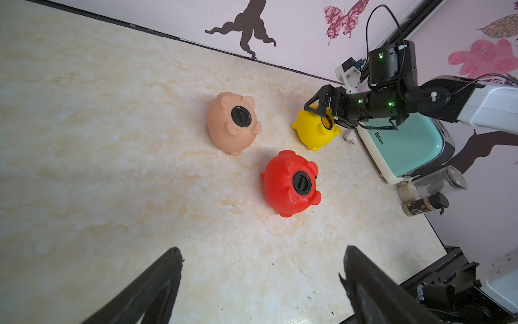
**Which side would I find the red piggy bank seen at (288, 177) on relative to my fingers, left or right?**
right

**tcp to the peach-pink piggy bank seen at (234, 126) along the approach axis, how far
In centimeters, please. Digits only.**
26.2

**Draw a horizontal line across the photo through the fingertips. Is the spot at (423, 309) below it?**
yes

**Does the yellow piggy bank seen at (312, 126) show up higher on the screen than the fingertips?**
yes

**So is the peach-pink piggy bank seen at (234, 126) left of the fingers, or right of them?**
left

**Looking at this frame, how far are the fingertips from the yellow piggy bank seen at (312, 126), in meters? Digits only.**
0.415

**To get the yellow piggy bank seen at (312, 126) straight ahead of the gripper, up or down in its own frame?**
down

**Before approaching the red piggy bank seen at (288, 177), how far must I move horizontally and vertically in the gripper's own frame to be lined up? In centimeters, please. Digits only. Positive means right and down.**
[5.1, 9.3]

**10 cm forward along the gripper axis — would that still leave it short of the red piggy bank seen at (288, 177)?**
yes

